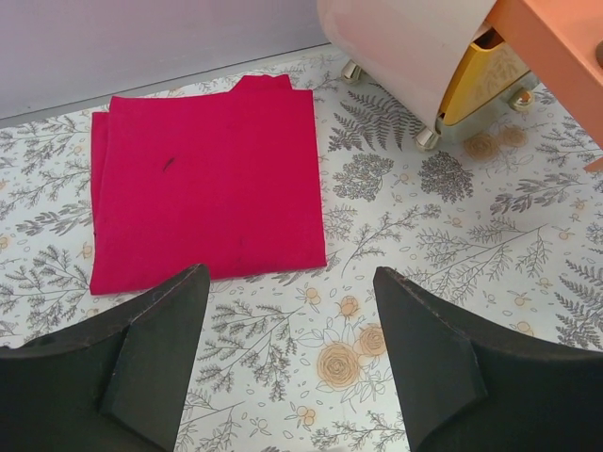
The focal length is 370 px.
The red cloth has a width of 0.25m.
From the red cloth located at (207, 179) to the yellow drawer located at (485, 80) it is 0.27m.
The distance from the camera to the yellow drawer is 0.28m.
